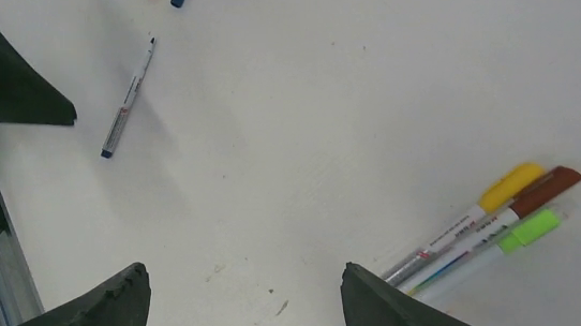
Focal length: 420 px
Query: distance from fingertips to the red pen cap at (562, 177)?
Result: Right now, the red pen cap at (562, 177) is 22.4cm from the gripper tips.
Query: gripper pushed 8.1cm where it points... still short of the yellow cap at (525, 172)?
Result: yes
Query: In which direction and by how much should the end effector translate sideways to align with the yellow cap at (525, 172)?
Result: Seen from the wrist camera, the yellow cap at (525, 172) is offset from the fingertips by 17.7cm right.
